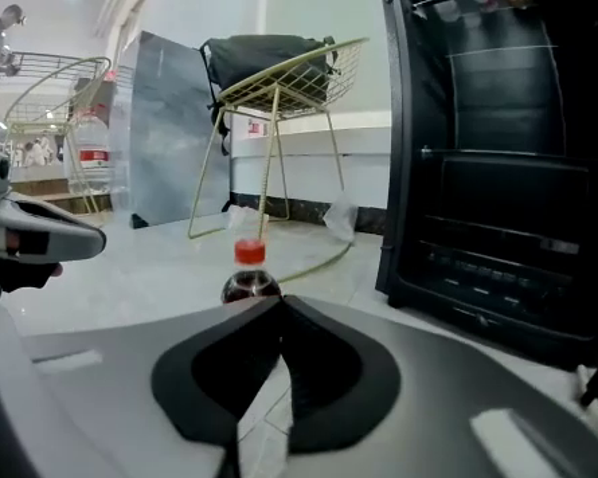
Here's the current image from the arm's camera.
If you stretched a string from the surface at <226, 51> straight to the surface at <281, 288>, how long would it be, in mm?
approximately 587 millimeters

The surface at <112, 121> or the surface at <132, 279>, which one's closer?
the surface at <132, 279>

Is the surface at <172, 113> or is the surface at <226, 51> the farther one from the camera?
the surface at <172, 113>

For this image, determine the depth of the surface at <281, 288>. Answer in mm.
approximately 412 millimeters

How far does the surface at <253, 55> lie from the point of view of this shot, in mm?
approximately 368 millimeters

